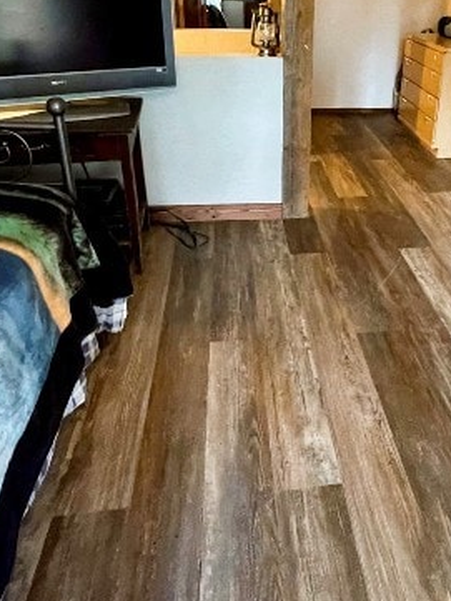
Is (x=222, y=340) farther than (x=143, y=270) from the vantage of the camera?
No

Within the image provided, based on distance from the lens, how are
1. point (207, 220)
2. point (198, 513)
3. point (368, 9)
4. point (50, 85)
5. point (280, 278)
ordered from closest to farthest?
point (198, 513) < point (50, 85) < point (280, 278) < point (207, 220) < point (368, 9)

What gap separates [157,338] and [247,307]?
1.19 ft

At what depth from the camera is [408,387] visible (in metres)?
1.67

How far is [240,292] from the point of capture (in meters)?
2.16

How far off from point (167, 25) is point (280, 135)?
765mm

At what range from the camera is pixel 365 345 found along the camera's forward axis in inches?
72.6

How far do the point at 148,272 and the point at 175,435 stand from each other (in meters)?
0.89

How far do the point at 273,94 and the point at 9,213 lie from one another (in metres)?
1.39

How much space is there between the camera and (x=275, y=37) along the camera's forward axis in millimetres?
2175

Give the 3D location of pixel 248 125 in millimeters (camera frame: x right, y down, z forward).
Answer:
(117, -880, 2376)

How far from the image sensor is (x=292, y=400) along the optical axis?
5.51 ft

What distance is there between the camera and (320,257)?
7.69 ft

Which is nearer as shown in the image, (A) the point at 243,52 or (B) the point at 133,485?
(B) the point at 133,485

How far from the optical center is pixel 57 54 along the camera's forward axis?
1.84 metres

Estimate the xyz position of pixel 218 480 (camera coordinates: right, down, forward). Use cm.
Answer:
(1, 46, 150)

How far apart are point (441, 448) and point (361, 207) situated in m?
1.59

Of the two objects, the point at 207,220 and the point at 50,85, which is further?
the point at 207,220

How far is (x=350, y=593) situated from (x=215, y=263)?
1.42 meters

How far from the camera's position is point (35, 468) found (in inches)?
53.3

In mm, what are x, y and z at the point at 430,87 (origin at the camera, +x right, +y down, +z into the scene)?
(1526, -1592, 3270)

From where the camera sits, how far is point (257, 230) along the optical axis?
2587mm

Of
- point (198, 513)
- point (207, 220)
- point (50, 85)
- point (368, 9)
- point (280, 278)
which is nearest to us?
point (198, 513)
